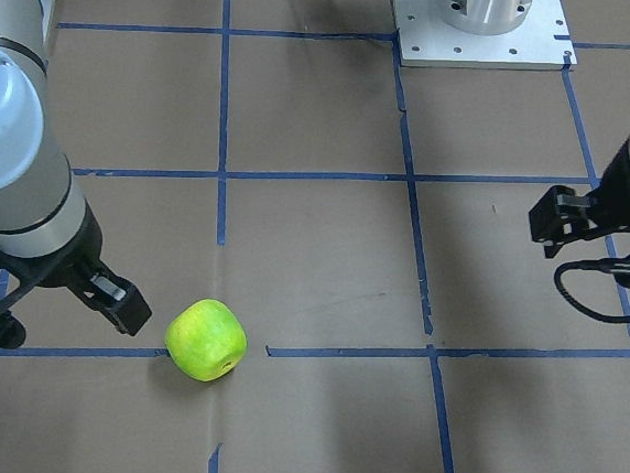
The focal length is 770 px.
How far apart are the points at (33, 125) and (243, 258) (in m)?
0.479
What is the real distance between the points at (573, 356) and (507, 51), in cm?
45.2
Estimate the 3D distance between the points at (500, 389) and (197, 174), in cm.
44.5
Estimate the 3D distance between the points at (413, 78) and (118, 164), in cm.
41.8
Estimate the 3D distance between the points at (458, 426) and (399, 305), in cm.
15.1
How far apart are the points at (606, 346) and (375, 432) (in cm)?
28.9
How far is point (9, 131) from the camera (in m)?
0.434
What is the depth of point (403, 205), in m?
0.958
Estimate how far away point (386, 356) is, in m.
0.860
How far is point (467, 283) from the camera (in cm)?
90.8
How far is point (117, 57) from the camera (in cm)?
105.6
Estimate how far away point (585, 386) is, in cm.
85.7
